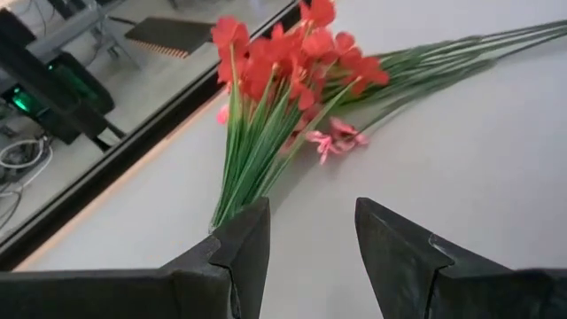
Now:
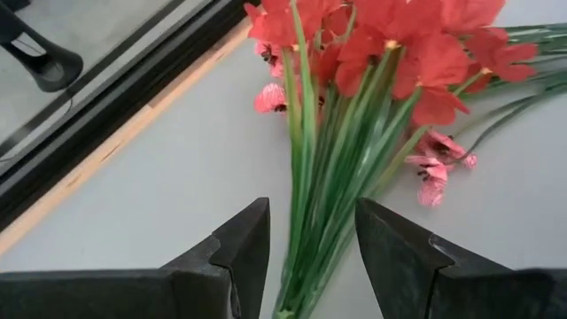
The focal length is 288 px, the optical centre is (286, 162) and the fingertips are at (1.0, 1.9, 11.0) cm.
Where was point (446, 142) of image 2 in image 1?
[348, 129]
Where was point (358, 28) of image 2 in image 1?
[255, 60]
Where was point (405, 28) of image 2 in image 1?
[278, 55]
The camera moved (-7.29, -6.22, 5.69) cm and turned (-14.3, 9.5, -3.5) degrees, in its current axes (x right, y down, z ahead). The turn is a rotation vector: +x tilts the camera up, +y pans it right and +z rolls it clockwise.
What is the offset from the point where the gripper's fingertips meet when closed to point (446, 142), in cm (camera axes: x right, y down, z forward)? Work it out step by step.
Same point in image 1: (348, 129)
Lens distortion: small
Corrected for the turn = (348, 129) rotated by (14.3, -9.5, 3.5) degrees = (306, 57)
Parallax in x = 306 - 446 = -140 px
Pixels from centre = 306 - 286 = 20 px
Depth = (focal length * move right - pixels from centre * move ahead) / parallax = (288 * (-7.29) - 20 * 5.69) / (-140) = (-2099.52 - 113.8) / (-140) = -2213.32 / (-140) = 15.8 cm
Right of the camera = (x - centre x) * depth / focal length = (446 - 286) * 15.8 / 288 = 8.8 cm
Down from the camera = (y - centre y) * depth / focal length = (142 - 162) * 15.8 / 288 = -1.1 cm
From the fingertips = (right, down, depth) - fingertips = (8.8, -1.1, 15.8) - (1.0, 1.9, 11.0) = (7.8, -3.0, 4.8) cm
Is that point where the fingertips would close? no
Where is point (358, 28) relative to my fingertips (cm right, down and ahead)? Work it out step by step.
Same point in image 1: (255, 60)
Lens distortion: small
Corrected for the turn = (255, 60) rotated by (14.3, -9.5, 3.5) degrees = (207, -40)
Parallax in x = 207 - 358 = -151 px
Pixels from centre = 207 - 286 = -79 px
Depth = (focal length * move right - pixels from centre * move ahead) / parallax = (288 * (-7.29) - (-79) * 5.69) / (-151) = (-2099.52 - (-449.51)) / (-151) = -1650.01 / (-151) = 10.9 cm
Right of the camera = (x - centre x) * depth / focal length = (358 - 286) * 10.9 / 288 = 2.7 cm
Down from the camera = (y - centre y) * depth / focal length = (28 - 162) * 10.9 / 288 = -5.1 cm
From the fingertips = (right, down, depth) - fingertips = (2.7, -5.1, 10.9) - (1.0, 1.9, 11.0) = (1.7, -7.0, -0.1) cm
Is that point where the fingertips would close? no
